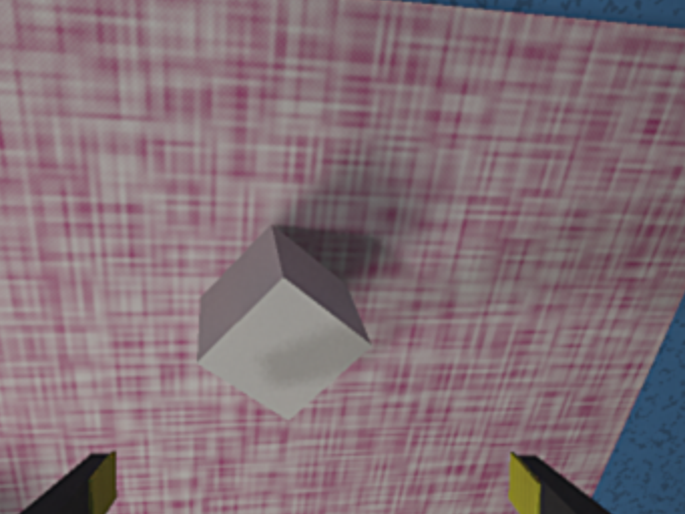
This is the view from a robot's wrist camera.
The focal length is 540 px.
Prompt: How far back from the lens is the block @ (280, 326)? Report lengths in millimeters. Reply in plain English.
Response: The block @ (280, 326) is at a depth of 181 millimetres.

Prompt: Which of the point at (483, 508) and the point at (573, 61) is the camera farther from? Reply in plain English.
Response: Of the point at (483, 508) and the point at (573, 61), the more remote from the camera is the point at (483, 508).

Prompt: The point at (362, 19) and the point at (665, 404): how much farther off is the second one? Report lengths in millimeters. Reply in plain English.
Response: Compared with the point at (362, 19), the point at (665, 404) is farther from the lens by 125 millimetres.

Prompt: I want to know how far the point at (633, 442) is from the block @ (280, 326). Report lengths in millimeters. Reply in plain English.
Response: The distance separating the point at (633, 442) and the block @ (280, 326) is roughly 242 millimetres.

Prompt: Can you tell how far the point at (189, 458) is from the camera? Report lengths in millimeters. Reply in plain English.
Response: From the lens, the point at (189, 458) is about 256 millimetres away.

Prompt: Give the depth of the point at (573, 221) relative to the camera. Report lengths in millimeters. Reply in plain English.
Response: Along the camera's viewing axis, the point at (573, 221) is 239 millimetres out.

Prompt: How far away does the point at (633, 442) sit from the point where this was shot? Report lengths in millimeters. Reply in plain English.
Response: The point at (633, 442) is at a depth of 318 millimetres.

